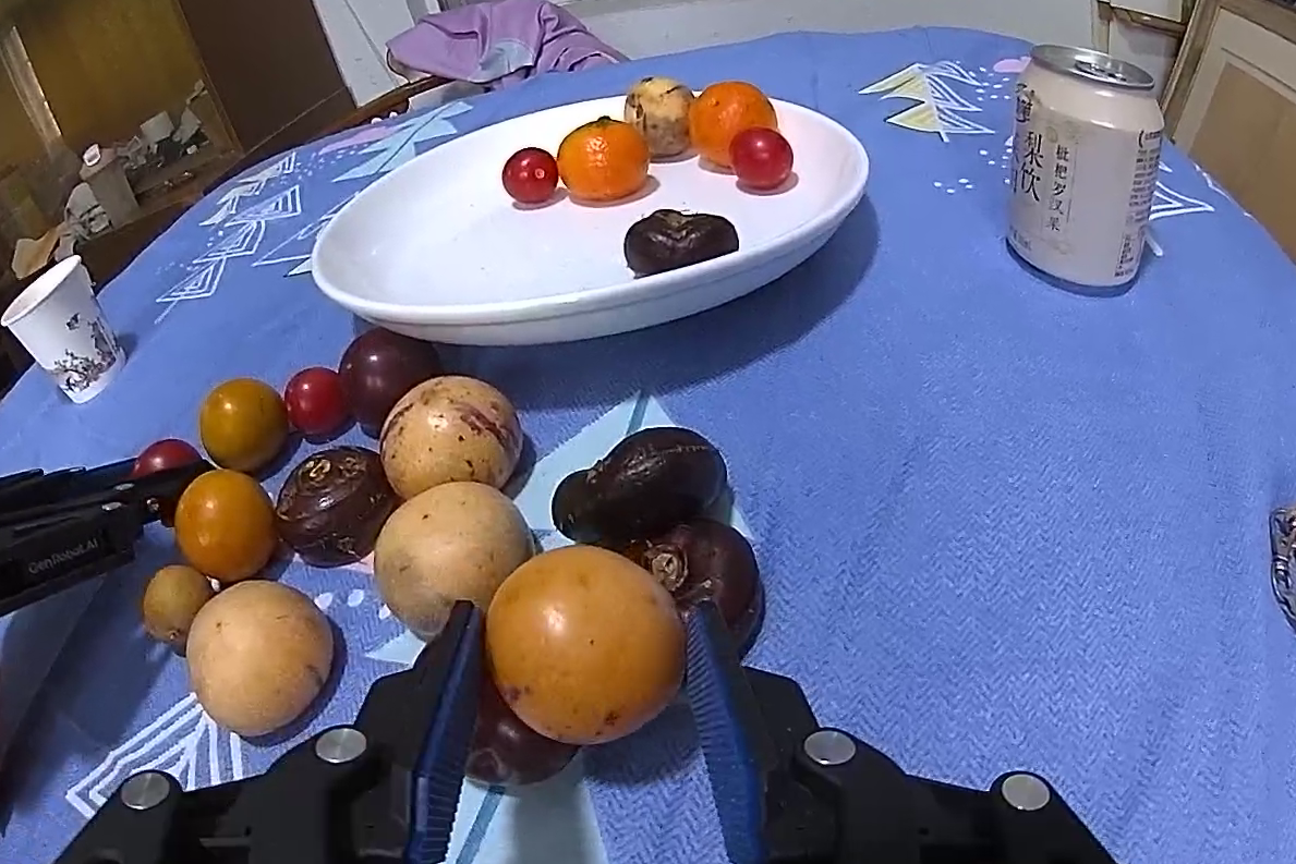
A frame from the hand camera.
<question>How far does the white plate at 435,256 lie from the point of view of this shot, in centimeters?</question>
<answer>Approx. 31.9 cm.</answer>
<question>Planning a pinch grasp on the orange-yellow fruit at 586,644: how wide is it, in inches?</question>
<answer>Approx. 1.4 in.</answer>
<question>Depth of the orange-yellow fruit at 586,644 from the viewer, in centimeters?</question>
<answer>Approx. 11.0 cm.</answer>
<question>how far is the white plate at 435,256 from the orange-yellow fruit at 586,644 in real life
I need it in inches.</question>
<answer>Approx. 10.1 in.</answer>
